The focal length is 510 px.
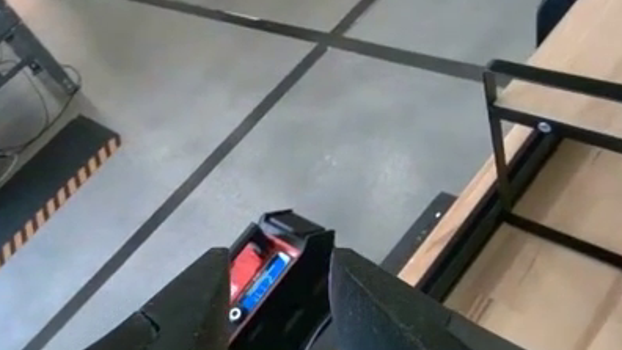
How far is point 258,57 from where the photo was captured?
2362 mm

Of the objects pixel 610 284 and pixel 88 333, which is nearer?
pixel 610 284

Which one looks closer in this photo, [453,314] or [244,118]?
[453,314]

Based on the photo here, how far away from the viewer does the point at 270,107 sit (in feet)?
6.875

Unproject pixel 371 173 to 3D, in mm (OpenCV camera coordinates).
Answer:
(189, -5, 1698)

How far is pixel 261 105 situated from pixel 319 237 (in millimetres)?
1128

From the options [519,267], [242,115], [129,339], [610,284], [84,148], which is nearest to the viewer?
[129,339]

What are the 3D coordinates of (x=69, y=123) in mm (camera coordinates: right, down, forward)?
(-1290, -279, 2577)

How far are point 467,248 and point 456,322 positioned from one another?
0.380 m

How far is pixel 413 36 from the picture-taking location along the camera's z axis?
6.815 ft

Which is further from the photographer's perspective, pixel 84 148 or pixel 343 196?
pixel 84 148

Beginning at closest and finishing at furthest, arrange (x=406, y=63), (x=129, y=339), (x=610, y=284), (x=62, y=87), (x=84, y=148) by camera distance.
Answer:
1. (x=129, y=339)
2. (x=610, y=284)
3. (x=406, y=63)
4. (x=84, y=148)
5. (x=62, y=87)

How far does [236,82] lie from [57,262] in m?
1.098

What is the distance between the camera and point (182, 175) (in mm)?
2011

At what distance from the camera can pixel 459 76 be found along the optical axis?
1851 millimetres

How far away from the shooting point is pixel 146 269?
68.77 inches

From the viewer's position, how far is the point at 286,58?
228.0 cm

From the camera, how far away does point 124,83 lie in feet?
8.696

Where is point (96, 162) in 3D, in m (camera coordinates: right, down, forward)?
(-1.004, -0.060, 2.272)

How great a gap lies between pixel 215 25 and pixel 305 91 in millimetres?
909

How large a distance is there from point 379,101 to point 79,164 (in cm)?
142.3

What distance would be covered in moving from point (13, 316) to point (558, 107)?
205.4 centimetres

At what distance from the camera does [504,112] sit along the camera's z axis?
1.145 ft
